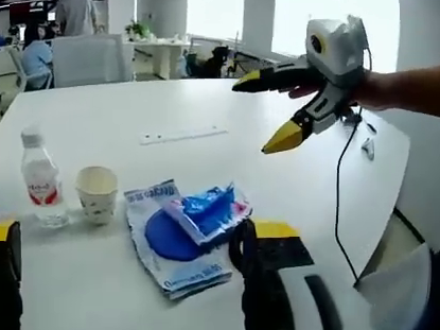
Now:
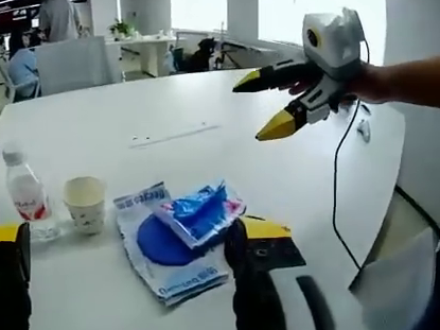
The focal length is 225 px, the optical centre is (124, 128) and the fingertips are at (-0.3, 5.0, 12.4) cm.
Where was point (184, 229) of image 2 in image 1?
[193, 224]
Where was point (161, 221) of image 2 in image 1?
[170, 216]
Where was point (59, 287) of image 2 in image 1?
[65, 274]
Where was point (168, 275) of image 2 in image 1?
[173, 269]
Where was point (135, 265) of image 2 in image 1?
[141, 258]
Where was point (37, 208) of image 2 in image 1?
[49, 193]
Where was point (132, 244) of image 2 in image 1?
[139, 237]
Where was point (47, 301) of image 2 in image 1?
[51, 288]
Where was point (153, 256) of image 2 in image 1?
[160, 250]
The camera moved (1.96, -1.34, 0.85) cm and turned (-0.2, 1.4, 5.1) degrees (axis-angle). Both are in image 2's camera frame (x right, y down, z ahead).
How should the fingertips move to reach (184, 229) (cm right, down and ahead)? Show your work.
Match in image 1: (193, 224)
Lens distortion: significant, but it mostly cancels in the depth
Corrected for the turn = (193, 224) rotated by (0.2, -1.4, -5.1) degrees = (195, 216)
Disparity in y = 216 - 229 = -13 px
Pixels from centre = 216 - 128 = 88 px
Depth = (focal length * move down - pixels from centre * move ahead) / disparity = (225 * (-1.34) - 88 * 0.85) / (-13) = (-301.5 - 74.8) / (-13) = -376.3 / (-13) = 28.9 cm
Right of the camera ~ 8.6 cm
Down from the camera ~ 14.4 cm
From the fingertips = (right, down, depth) - fingertips = (8.6, 14.4, 28.9) - (-0.3, 5.0, 12.4) = (8.9, 9.4, 16.5) cm
Between the fingers? no
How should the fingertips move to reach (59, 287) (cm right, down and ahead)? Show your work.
Match in image 1: (65, 274)
Lens distortion: too large to triangulate
Depth by eye ~ 25.7 cm
Right of the camera ~ -9.4 cm
Down from the camera ~ 23.0 cm
From the fingertips = (right, down, depth) - fingertips = (-9.4, 23.0, 25.7) - (-0.3, 5.0, 12.4) = (-9.1, 18.0, 13.3) cm
Between the fingers? no
